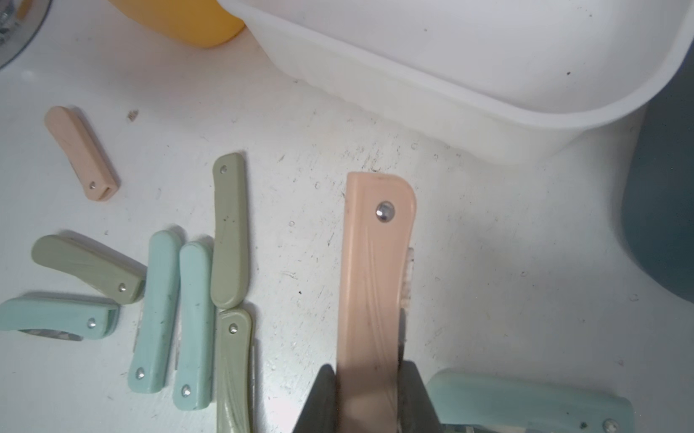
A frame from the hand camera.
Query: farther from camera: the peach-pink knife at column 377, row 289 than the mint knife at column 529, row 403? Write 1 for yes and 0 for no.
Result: 0
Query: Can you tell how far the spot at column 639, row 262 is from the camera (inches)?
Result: Approx. 6.1 in.
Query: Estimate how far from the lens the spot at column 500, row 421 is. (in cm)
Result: Approx. 14.3 cm.
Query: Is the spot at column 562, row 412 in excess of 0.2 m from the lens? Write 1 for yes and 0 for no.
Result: 0
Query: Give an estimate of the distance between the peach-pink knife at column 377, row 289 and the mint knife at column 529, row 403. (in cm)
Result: Approx. 12.3 cm.
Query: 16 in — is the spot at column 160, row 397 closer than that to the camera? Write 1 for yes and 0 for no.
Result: 1
